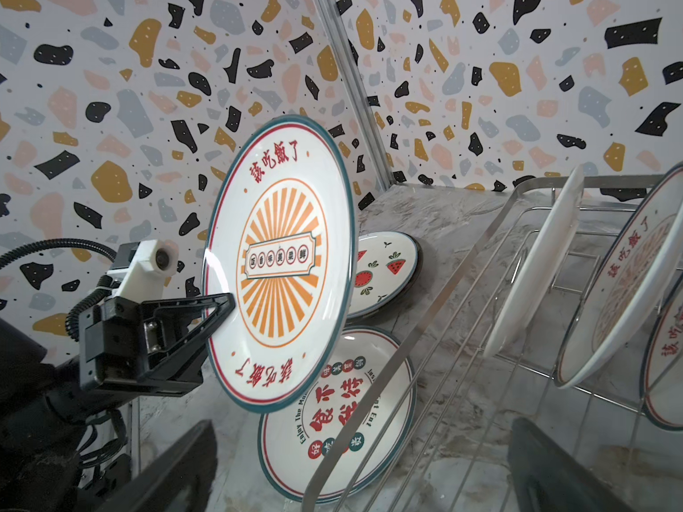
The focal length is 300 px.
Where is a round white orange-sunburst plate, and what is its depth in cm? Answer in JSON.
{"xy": [279, 250], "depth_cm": 23.3}
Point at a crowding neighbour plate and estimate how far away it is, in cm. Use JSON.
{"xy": [297, 431], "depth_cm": 36.2}
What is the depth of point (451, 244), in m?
0.521
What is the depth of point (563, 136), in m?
0.479
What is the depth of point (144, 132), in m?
0.546
